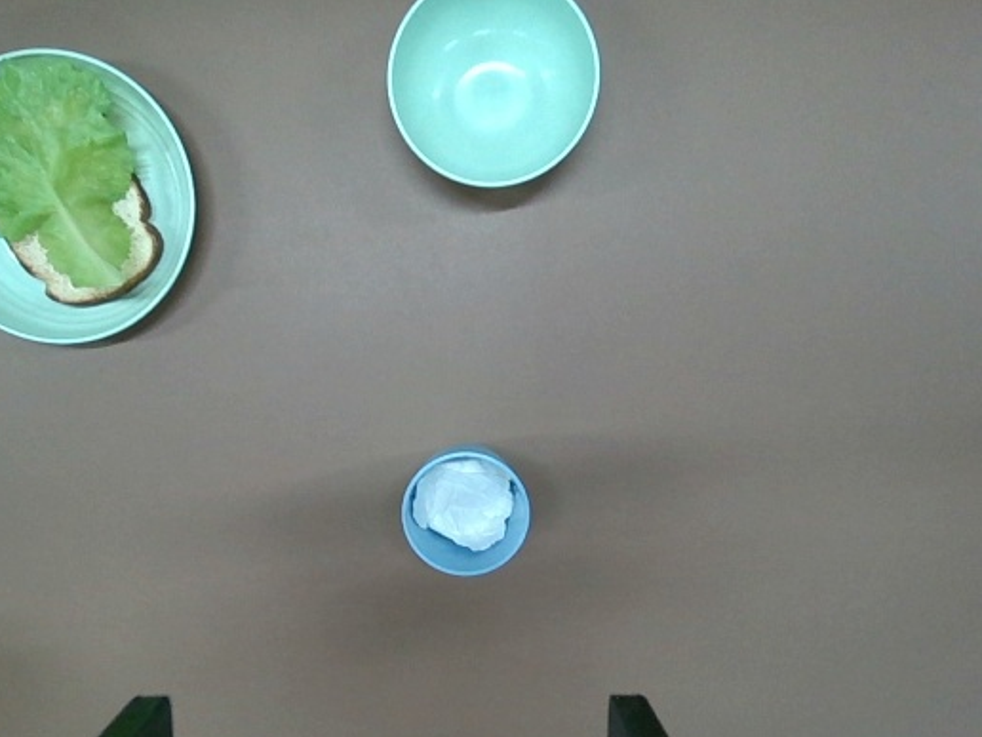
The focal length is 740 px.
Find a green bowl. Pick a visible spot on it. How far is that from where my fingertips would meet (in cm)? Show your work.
Where the fingertips would meet: at (393, 712), depth ~ 16.4 cm
Green bowl: at (495, 54), depth ~ 50.6 cm
Forward = object depth - fingertip depth = 50.6 - 16.4 = 34.2 cm
Right of the fingertips ~ 4.9 cm
Down from the fingertips ~ -32.4 cm
Straight-line distance = sqrt(forward**2 + right**2 + down**2) = sqrt(34.2**2 + 4.9**2 + (-32.4)**2) = 47.4 cm
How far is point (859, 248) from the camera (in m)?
0.529
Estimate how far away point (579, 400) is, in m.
0.549
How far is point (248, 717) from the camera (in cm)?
59.0
